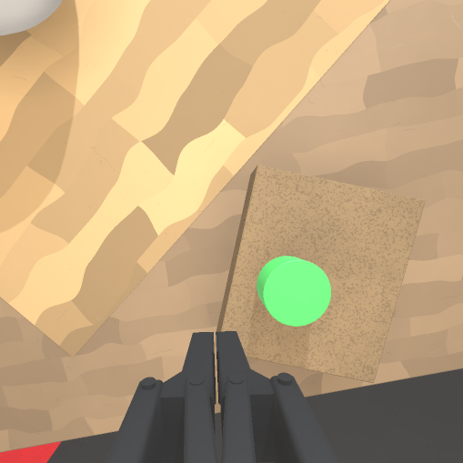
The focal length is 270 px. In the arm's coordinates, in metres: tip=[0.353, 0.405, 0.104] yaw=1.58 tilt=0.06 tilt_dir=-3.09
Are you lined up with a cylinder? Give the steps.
Cylinder: pixel (294, 290)
Where the gripper would land: (213, 305)
Error right in the picture ≈ 0.045 m
Error up in the picture ≈ 0.024 m
Picture right, in the arm's axes = (cos(yaw), sin(yaw)) = (cos(1.58), sin(1.58)) = (-0.009, 1.000)
Picture up, in the arm's axes = (-sin(yaw), cos(yaw)) = (-1.000, -0.009)
Move = error right · picture right + error up · picture up = 0.045 · (-0.009, 1.000) + 0.024 · (-1.000, -0.009) = (-0.024, 0.045) m
Target = tip + move = (0.353, 0.405) + (-0.024, 0.045) = (0.329, 0.450) m
Distance to move = √((-0.024)² + 0.045²) = 0.051 m
Lined up (within 0.02 m)? 0.051 ≥ 0.02, so no
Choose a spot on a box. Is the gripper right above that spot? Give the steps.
Box: pixel (339, 244)
Where the gripper would land: (213, 305)
Error right in the picture ≈ 0.080 m
Error up in the picture ≈ 0.047 m
Picture right, in the arm's axes = (cos(yaw), sin(yaw)) = (cos(1.58), sin(1.58)) = (-0.009, 1.000)
Picture up, in the arm's axes = (-sin(yaw), cos(yaw)) = (-1.000, -0.009)
Move = error right · picture right + error up · picture up = 0.080 · (-0.009, 1.000) + 0.047 · (-1.000, -0.009) = (-0.048, 0.080) m
Target = tip + move = (0.353, 0.405) + (-0.048, 0.080) = (0.305, 0.485) m
Distance to move = √((-0.048)² + 0.080²) = 0.093 m
Lined up (within 0.02 m)? 0.093 ≥ 0.02, so no
